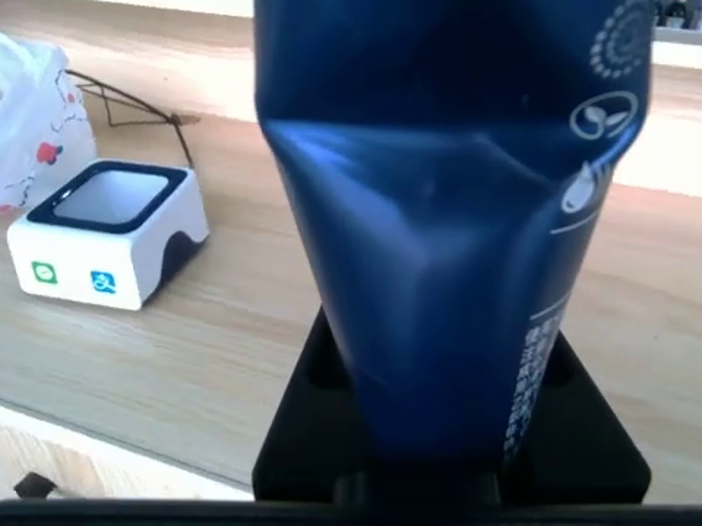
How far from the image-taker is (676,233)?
47.3cm

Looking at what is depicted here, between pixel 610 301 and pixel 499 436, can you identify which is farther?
pixel 610 301

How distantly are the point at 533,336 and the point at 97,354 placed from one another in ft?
1.130

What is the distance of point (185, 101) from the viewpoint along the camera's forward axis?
75.0 cm

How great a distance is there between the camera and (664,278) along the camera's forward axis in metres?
0.412

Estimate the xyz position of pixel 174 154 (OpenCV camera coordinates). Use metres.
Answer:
(-0.221, -0.138, 0.622)

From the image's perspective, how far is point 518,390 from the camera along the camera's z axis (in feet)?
0.200

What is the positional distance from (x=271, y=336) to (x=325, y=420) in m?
0.281

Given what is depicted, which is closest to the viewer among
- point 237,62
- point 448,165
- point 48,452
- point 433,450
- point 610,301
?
point 448,165

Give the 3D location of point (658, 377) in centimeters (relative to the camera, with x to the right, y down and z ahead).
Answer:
(22.0, 8.2, 32.3)

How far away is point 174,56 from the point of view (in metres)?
0.713

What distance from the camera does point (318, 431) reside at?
0.074 metres

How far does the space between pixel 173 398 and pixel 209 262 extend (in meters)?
0.146

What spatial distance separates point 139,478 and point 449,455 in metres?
0.278

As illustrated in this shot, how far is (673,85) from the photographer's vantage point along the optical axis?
1.596ft

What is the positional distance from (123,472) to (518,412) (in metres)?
0.294

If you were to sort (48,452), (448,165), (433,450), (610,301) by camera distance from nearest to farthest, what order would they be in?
(448,165), (433,450), (48,452), (610,301)

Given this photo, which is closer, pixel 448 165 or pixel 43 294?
pixel 448 165

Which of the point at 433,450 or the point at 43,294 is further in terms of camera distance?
the point at 43,294

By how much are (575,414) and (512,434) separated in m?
0.014

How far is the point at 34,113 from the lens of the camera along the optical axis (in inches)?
19.20

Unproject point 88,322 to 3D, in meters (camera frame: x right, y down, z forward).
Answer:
(-0.190, 0.043, 0.363)

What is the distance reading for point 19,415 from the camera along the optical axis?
303 mm
